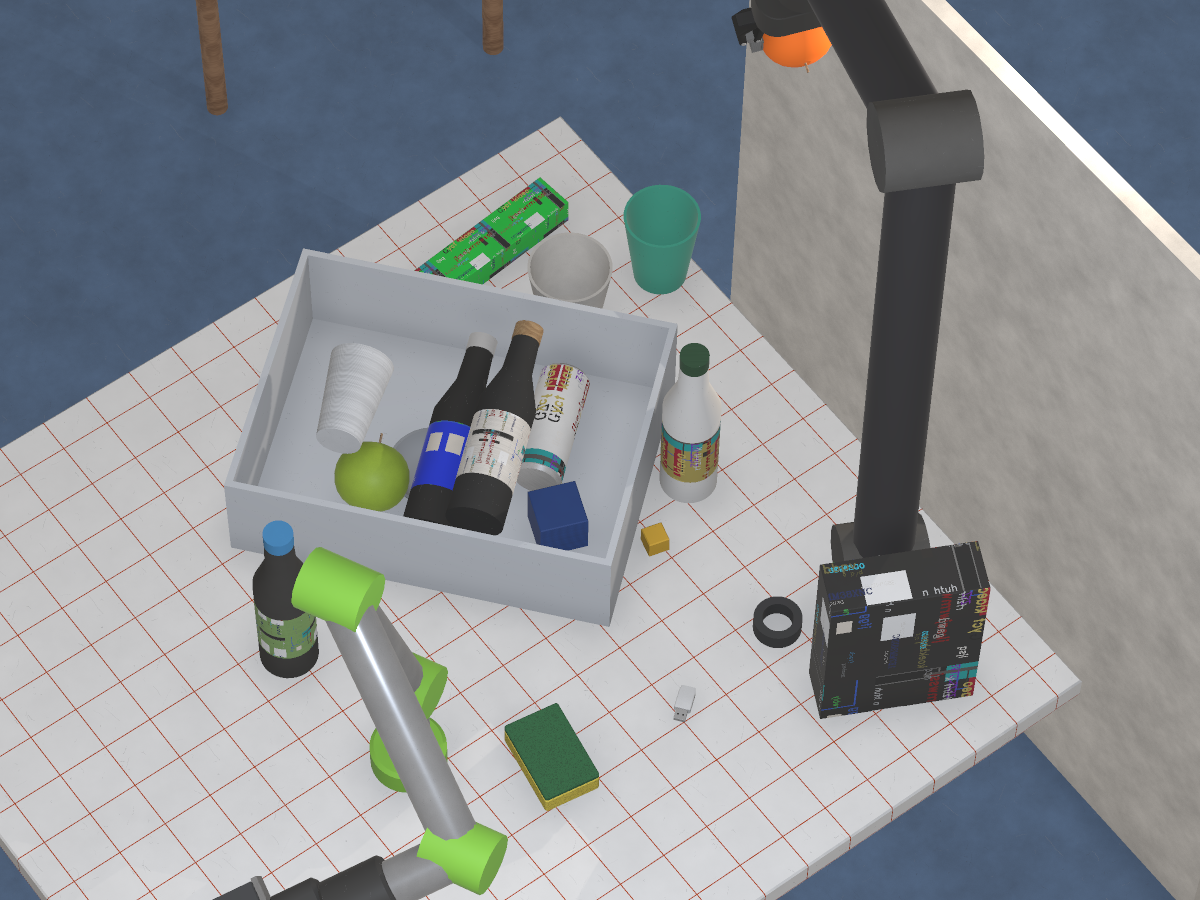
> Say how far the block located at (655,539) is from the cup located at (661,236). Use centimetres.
38
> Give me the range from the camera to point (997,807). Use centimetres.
536
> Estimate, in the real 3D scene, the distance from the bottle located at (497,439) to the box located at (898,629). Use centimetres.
46
